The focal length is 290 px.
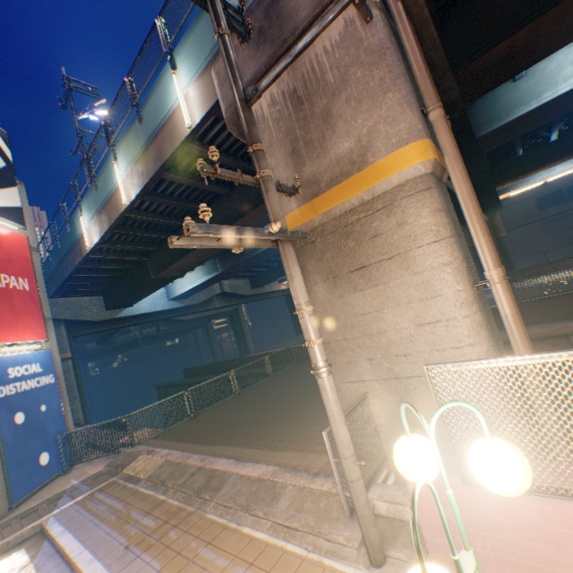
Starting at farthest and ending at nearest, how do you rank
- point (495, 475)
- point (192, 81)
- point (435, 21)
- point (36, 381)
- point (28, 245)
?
point (28, 245)
point (36, 381)
point (192, 81)
point (435, 21)
point (495, 475)

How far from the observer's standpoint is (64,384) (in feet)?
37.6

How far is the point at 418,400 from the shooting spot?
4.63 meters

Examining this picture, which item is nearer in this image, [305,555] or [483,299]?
[305,555]

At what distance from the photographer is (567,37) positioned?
281 inches

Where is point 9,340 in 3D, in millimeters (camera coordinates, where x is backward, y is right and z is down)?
(-9484, -9173, 1793)

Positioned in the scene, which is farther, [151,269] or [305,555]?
[151,269]

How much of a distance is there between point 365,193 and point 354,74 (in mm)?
1935

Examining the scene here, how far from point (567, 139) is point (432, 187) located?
21.6m

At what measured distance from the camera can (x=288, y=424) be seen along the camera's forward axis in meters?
8.14

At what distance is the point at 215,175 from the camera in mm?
3512

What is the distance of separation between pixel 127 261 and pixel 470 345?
19561 mm

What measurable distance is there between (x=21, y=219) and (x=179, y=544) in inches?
517

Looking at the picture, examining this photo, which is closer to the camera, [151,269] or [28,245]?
[28,245]

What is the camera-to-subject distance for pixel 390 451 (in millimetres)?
5020

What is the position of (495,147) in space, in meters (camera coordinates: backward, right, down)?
(-17.22, 12.56, -8.37)

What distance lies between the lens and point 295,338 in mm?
35812

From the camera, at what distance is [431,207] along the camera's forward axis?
4.30 meters

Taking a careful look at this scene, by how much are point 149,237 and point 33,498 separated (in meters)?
11.2

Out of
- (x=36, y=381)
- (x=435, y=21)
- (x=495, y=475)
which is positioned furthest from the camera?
(x=36, y=381)

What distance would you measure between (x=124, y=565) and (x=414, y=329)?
6.05 meters

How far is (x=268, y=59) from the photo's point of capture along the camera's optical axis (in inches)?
222

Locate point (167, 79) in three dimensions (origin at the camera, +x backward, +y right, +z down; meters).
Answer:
(-9.15, -3.79, -6.62)
